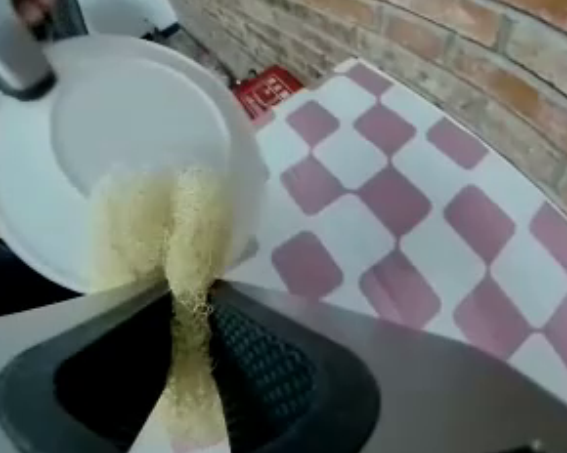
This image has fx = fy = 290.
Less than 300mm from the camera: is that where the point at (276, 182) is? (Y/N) N
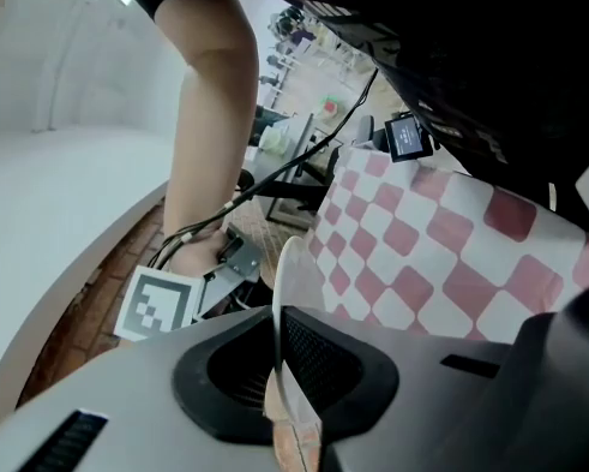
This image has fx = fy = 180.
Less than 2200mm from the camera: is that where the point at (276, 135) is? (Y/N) Y
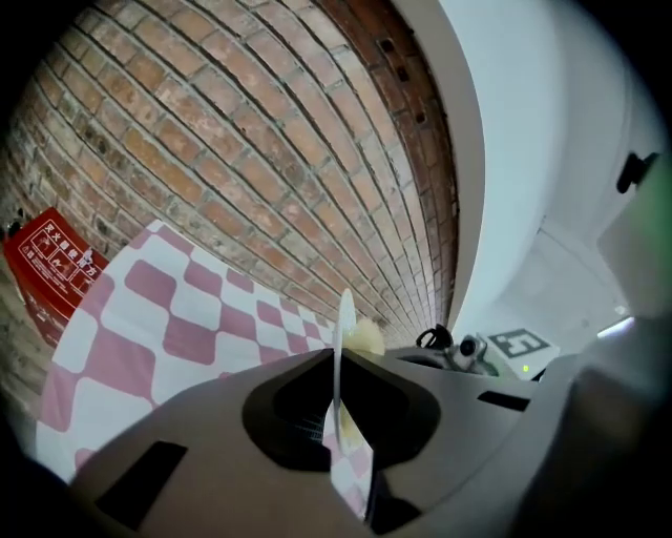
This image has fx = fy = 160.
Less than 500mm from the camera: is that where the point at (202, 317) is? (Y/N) Y
